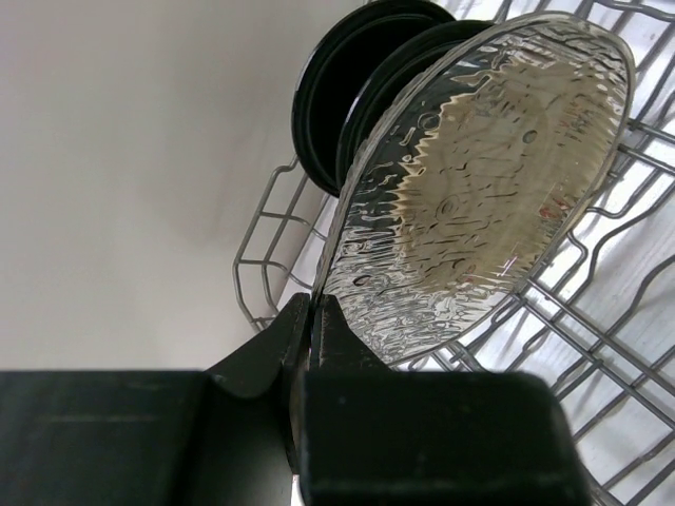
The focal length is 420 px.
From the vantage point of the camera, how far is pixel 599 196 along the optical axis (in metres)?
0.267

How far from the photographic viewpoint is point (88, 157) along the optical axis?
0.306m

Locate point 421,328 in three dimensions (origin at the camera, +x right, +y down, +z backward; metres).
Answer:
(0.043, 0.034, -0.195)

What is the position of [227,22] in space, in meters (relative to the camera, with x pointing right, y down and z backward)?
(-0.078, -0.179, -0.314)

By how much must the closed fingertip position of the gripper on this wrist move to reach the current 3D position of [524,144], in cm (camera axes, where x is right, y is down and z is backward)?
(8.0, -5.9, -0.7)

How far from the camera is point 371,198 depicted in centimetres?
13.6

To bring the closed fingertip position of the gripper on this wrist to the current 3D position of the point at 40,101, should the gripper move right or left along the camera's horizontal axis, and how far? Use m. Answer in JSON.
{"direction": "left", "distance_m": 0.186}

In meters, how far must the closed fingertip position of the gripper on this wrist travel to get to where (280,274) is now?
0.328

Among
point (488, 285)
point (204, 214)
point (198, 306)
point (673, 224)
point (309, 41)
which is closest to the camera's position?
point (488, 285)

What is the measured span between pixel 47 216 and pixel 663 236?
0.418 meters

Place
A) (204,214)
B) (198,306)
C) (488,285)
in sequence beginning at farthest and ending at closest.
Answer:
(198,306), (204,214), (488,285)

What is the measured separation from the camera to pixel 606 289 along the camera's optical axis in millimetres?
263

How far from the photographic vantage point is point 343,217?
12.8 centimetres

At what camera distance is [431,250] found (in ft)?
0.555

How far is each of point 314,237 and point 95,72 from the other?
25.0 centimetres

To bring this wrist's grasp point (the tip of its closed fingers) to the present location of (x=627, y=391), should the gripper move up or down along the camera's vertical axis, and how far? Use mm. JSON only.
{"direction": "down", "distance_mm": 65}

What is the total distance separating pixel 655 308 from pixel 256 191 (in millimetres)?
330

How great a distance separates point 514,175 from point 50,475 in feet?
0.566

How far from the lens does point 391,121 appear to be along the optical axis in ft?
0.386

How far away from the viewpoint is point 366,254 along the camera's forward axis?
151mm

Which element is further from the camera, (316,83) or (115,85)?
(115,85)

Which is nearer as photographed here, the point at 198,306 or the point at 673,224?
the point at 673,224

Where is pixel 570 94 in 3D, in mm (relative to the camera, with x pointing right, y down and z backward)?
(87, -59, -148)

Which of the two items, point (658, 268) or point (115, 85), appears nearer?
point (658, 268)

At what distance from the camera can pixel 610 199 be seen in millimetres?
262

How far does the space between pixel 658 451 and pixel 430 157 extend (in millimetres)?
240

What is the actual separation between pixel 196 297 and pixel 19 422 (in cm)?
42.6
